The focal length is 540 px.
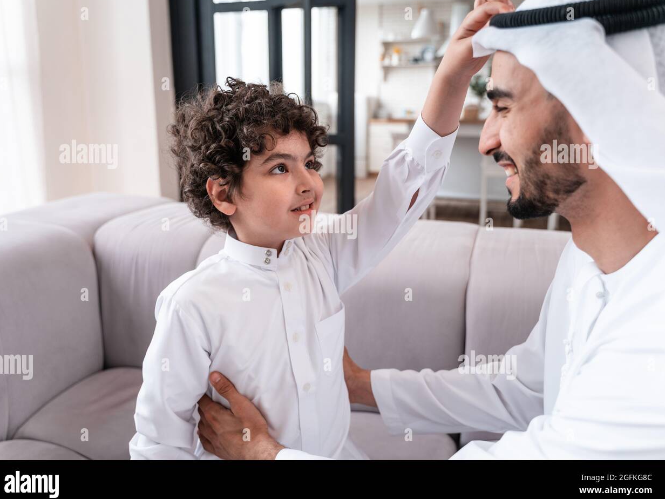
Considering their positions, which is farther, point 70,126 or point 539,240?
point 70,126

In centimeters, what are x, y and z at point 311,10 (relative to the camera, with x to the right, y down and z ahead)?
(-11, -123, 281)

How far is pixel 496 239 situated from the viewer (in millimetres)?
1676

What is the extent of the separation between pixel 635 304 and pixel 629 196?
0.18 metres

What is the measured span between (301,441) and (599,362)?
58 cm

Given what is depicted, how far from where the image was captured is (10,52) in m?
3.15

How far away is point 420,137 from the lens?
1041 millimetres

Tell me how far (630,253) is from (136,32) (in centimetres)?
332

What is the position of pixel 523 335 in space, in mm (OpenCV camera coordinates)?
(509, 228, 1456)

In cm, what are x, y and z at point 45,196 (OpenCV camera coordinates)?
(-181, -33, 340)

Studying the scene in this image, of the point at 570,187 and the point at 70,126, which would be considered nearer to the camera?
the point at 570,187

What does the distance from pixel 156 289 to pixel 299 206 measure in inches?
36.1

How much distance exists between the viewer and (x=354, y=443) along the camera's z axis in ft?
4.55

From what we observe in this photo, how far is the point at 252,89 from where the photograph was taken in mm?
1096

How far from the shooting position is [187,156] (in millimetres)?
1143

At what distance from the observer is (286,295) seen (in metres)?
1.08

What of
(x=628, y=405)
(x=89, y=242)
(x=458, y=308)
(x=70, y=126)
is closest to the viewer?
(x=628, y=405)

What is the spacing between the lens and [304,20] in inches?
112

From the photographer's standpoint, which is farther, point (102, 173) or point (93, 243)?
point (102, 173)

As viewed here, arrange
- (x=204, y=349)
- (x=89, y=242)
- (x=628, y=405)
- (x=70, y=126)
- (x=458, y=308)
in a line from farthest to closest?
(x=70, y=126), (x=89, y=242), (x=458, y=308), (x=204, y=349), (x=628, y=405)

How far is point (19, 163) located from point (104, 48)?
887mm

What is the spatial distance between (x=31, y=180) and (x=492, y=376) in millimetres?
3174

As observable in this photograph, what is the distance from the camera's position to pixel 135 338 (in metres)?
1.79
